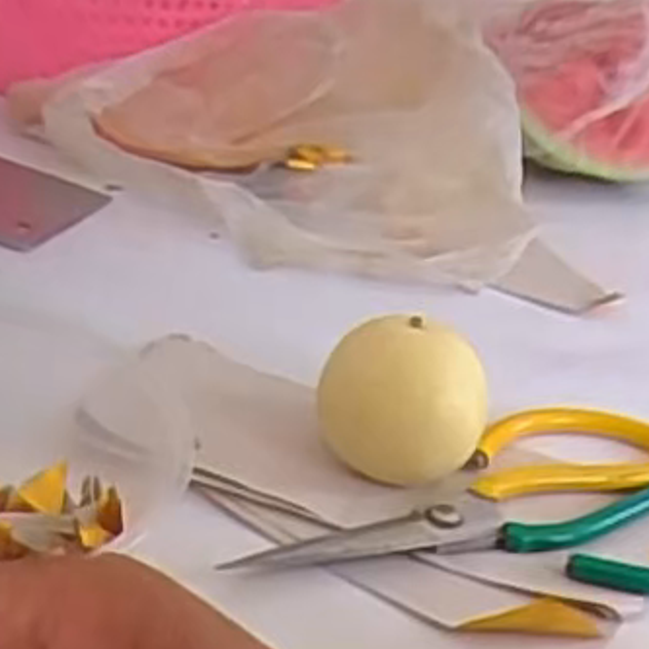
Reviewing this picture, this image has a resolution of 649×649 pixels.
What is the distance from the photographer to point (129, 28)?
0.66 meters

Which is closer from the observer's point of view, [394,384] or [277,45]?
[394,384]

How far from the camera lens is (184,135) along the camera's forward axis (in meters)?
0.65

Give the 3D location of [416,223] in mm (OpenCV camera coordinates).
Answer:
(45, -50, 619)

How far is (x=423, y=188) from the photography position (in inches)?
24.37

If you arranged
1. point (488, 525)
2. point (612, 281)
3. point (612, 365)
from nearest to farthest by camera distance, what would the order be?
1. point (488, 525)
2. point (612, 365)
3. point (612, 281)

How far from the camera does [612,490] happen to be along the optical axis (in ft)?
1.55

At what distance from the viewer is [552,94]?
0.65 m

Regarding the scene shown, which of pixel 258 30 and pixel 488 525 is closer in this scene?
pixel 488 525

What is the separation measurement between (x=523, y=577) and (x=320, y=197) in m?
0.25

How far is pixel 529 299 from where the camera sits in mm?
590

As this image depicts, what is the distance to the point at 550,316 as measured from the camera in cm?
58.3

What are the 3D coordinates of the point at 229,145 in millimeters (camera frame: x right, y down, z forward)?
(-50, -94, 640)

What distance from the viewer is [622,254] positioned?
64.1 cm

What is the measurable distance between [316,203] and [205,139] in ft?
0.25

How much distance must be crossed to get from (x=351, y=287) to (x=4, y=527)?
30.3 cm

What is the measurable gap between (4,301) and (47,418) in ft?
0.39

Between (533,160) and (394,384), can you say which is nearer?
(394,384)

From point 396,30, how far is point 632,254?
0.546 ft

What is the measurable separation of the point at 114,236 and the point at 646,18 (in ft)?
0.96

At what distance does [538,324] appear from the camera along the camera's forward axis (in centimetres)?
57.6

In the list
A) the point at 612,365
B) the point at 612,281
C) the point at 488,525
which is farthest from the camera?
the point at 612,281

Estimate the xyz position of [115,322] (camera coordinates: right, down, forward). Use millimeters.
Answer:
(-96, -1, 557)
